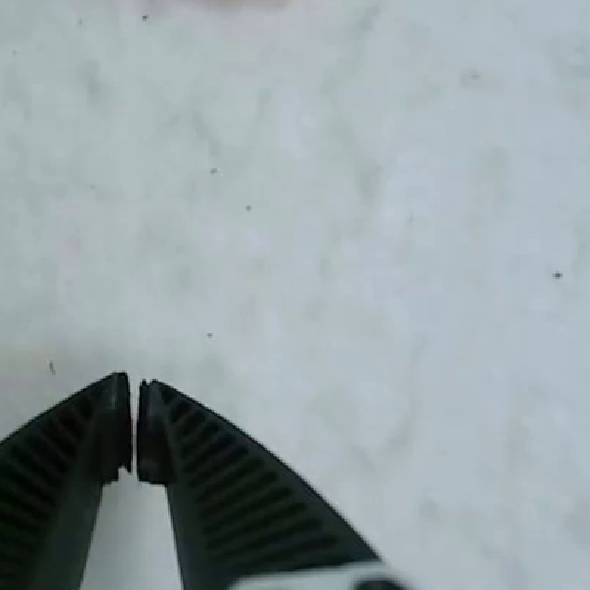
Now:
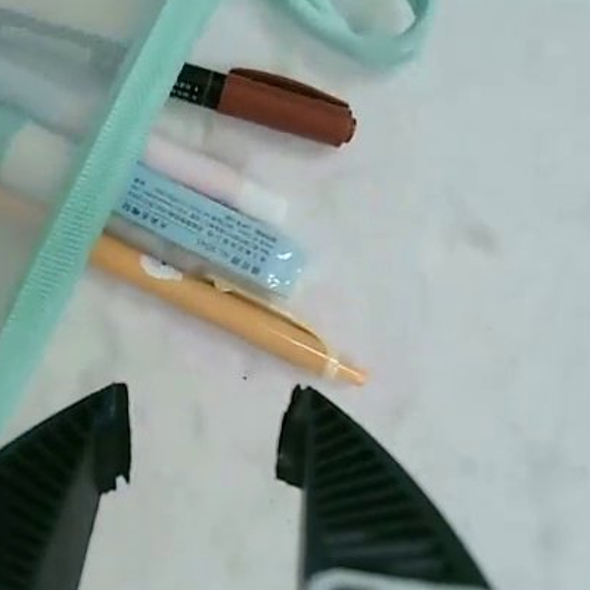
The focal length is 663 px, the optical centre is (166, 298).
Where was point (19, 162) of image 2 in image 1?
out of view
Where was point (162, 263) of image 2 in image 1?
out of view
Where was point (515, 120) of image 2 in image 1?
out of view
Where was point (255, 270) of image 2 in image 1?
out of view
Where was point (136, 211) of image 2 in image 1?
out of view
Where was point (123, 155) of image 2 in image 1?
out of view
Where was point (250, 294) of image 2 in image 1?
out of view
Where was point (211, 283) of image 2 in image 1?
out of view
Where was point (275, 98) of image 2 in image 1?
out of view
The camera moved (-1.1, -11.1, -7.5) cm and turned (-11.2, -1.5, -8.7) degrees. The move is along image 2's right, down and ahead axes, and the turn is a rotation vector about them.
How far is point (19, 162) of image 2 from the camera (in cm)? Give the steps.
Same point in image 1: out of view, so can't triangulate
Depth by eye ~ 21.1 cm
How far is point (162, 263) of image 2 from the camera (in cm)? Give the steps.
Same point in image 1: out of view, so can't triangulate
Depth by eye ~ 21.1 cm
